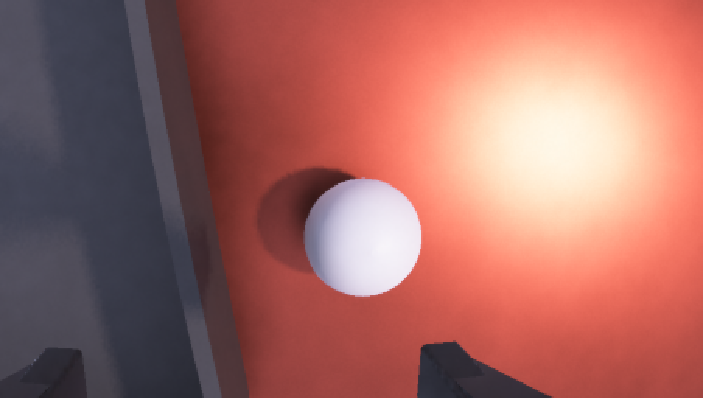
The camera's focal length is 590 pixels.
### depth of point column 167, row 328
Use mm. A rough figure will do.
213 millimetres.

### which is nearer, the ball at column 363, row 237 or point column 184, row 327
The ball at column 363, row 237.

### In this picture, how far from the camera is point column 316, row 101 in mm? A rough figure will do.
211 millimetres.

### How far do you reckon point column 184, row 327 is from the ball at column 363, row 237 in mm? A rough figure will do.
82 millimetres.

